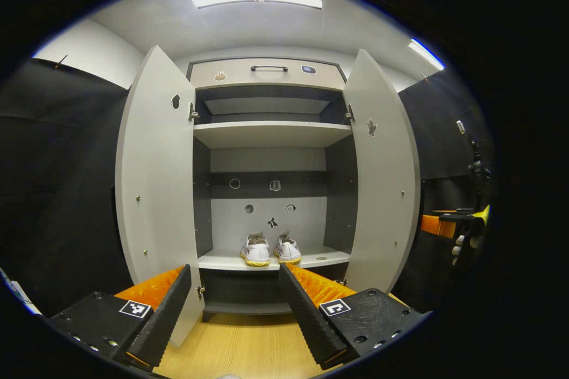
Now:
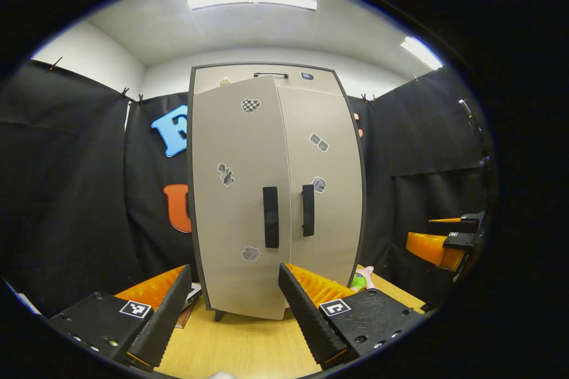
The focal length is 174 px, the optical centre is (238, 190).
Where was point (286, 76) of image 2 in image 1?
[285, 69]
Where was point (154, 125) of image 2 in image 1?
hidden
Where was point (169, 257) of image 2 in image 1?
hidden
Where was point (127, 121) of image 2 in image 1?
hidden
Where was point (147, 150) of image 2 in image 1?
hidden
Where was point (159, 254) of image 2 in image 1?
hidden
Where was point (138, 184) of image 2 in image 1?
hidden
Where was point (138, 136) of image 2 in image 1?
hidden
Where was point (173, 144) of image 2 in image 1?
hidden
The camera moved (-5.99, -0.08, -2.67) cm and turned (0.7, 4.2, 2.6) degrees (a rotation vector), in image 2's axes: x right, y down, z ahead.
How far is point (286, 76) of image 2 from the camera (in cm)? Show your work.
In image 1: (285, 69)
Lens distortion: too large to triangulate
Depth ≈ 43.2 cm
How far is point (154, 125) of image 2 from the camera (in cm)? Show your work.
In image 1: hidden, so can't triangulate
Depth ≈ 92.4 cm
